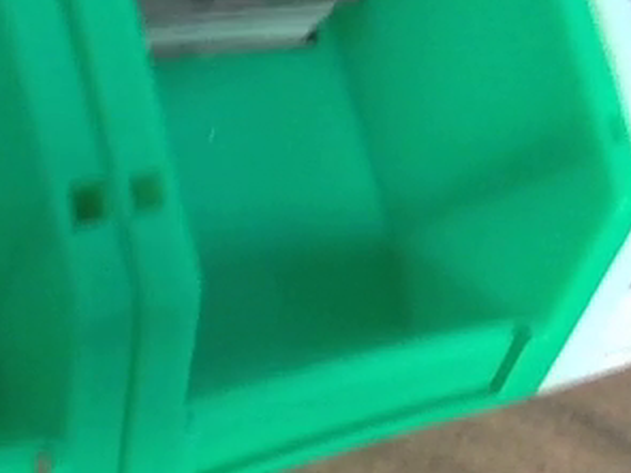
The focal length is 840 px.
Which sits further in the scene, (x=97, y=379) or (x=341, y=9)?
(x=341, y=9)

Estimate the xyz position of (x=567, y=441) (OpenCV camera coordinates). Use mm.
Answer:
(80, 66, 276)

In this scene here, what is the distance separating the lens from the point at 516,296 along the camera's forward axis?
219mm

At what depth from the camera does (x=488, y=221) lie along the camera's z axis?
0.23 meters

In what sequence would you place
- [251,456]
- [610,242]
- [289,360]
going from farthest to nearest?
[289,360], [610,242], [251,456]

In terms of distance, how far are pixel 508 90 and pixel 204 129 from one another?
79 millimetres

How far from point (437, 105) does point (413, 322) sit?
2.38 inches

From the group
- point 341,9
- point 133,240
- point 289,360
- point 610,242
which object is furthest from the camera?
point 341,9

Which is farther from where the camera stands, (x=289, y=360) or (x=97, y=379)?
(x=289, y=360)

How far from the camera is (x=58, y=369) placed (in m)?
0.14

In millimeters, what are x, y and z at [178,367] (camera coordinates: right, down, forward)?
(-24, 23, 146)

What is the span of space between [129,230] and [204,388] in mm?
48

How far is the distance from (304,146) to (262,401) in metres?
0.10

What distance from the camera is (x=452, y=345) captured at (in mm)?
202

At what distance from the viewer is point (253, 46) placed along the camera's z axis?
247 mm

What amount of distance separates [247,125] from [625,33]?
0.10 meters

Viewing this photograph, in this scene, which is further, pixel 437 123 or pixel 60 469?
pixel 437 123

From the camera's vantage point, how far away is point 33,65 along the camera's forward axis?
0.447 ft

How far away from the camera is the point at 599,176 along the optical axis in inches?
7.81

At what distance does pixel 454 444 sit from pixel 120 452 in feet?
0.42

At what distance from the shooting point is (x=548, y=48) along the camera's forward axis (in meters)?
0.20

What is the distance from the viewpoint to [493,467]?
0.851 ft

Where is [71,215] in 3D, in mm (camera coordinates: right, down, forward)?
(-39, -4, 133)
